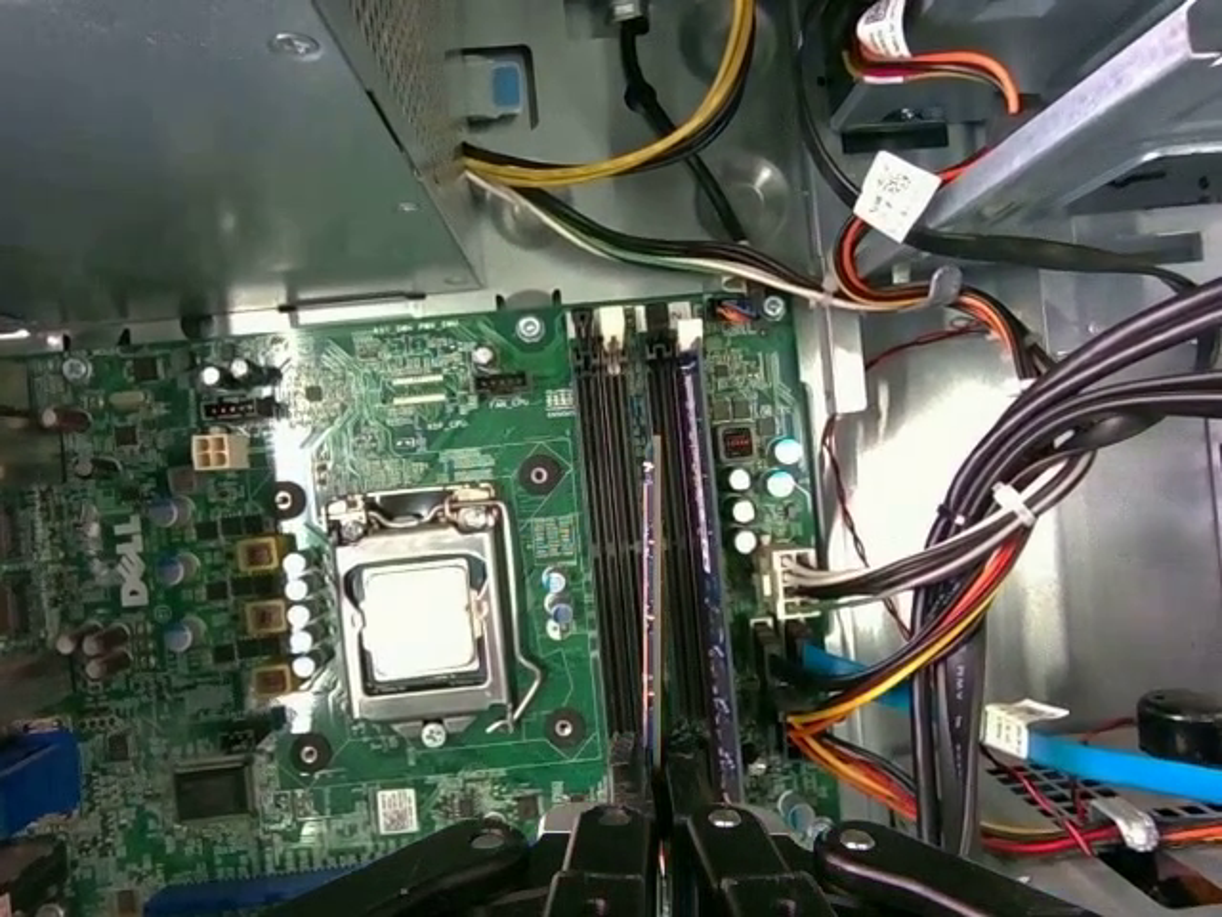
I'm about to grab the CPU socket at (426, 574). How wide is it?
49 mm
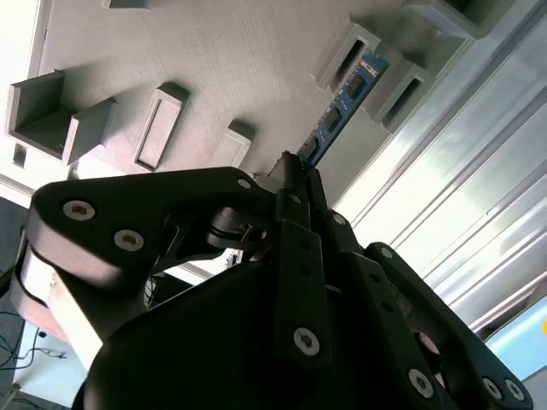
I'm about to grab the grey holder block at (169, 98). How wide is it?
17 mm
